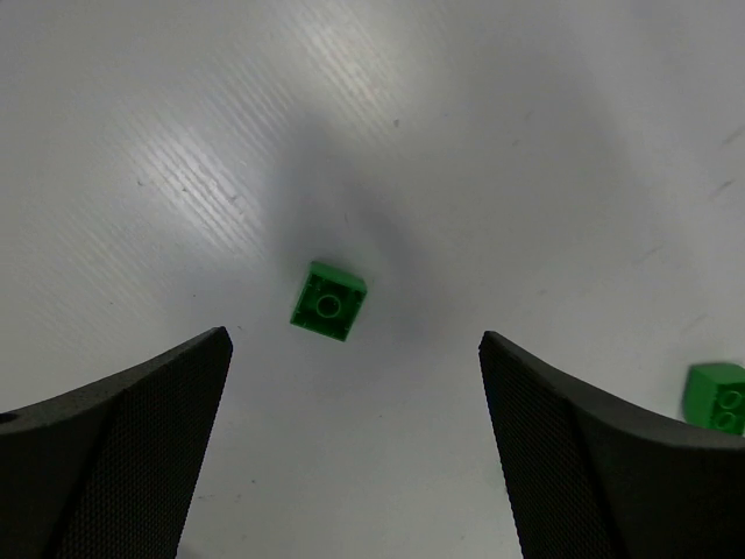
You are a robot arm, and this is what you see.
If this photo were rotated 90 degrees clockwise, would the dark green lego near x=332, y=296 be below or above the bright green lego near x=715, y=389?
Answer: Above.
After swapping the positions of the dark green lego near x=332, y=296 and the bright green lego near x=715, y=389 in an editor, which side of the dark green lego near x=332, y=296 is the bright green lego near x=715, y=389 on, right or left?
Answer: Left.
